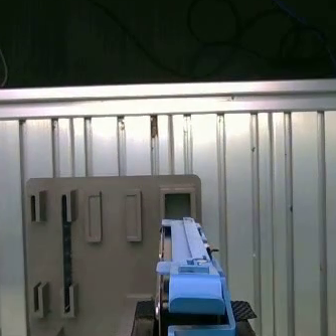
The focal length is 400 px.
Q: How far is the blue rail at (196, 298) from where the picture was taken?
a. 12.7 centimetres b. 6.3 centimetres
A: a. 12.7 centimetres
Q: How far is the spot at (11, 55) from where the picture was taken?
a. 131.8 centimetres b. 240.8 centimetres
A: a. 131.8 centimetres
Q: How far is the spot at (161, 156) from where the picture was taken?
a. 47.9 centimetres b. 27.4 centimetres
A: a. 47.9 centimetres
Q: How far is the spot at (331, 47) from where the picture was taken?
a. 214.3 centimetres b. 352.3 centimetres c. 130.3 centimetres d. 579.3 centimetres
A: c. 130.3 centimetres
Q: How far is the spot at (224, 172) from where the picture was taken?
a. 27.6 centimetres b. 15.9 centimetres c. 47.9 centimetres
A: c. 47.9 centimetres
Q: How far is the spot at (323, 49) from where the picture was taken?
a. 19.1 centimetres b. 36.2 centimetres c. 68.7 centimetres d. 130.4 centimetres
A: d. 130.4 centimetres
